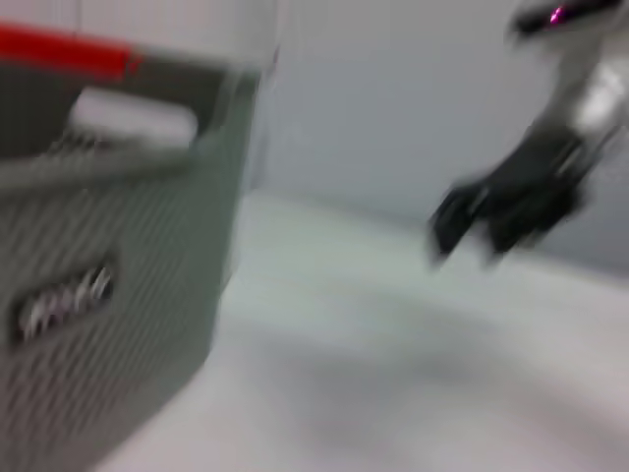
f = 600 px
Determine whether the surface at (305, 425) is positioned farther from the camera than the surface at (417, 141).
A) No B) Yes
A
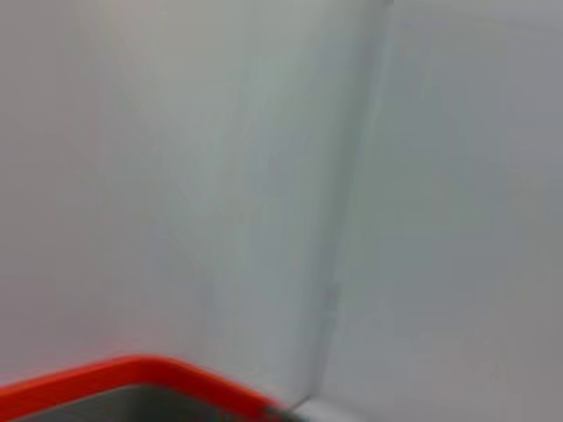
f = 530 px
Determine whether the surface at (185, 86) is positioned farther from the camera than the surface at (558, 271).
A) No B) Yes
A
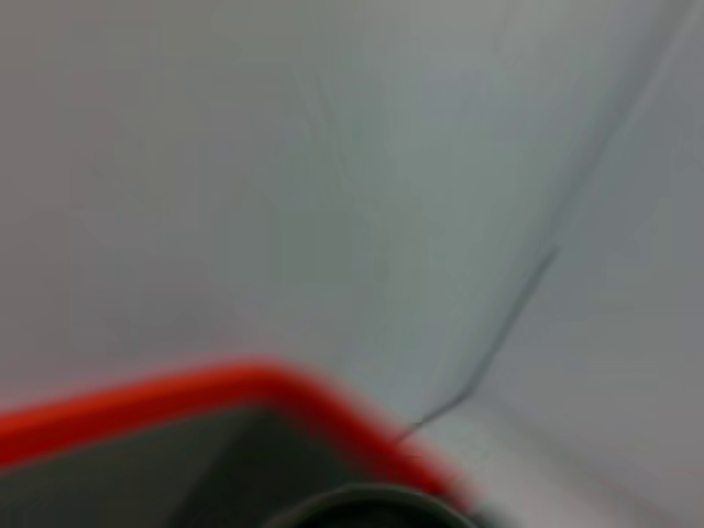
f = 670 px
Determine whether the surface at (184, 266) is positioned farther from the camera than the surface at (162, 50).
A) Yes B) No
A
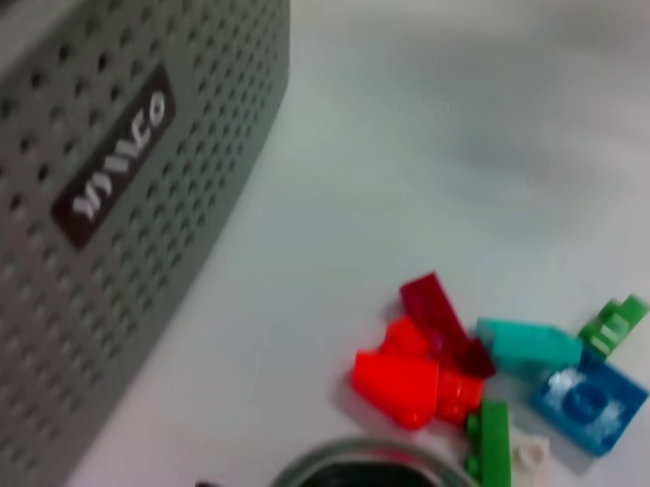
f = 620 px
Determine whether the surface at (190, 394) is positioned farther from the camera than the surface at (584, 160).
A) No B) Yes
A
